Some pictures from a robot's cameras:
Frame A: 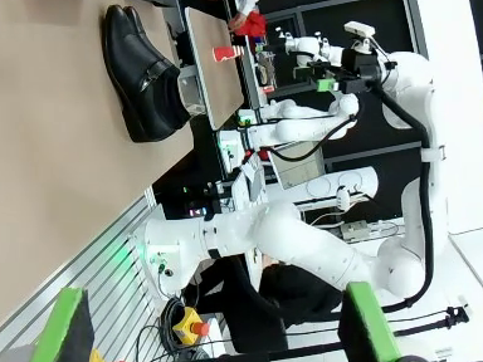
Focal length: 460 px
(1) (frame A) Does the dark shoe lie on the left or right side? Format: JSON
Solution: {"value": "left"}
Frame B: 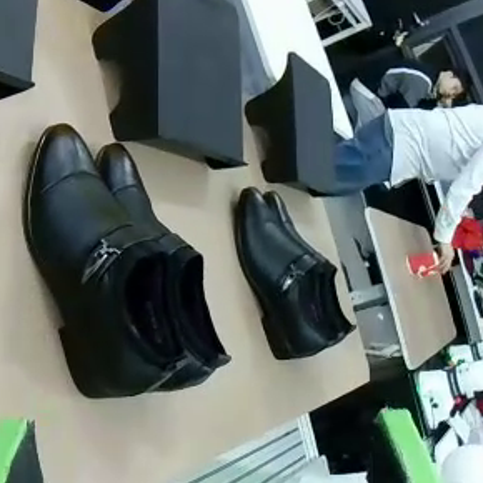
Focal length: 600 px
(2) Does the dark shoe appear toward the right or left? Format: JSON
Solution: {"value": "left"}
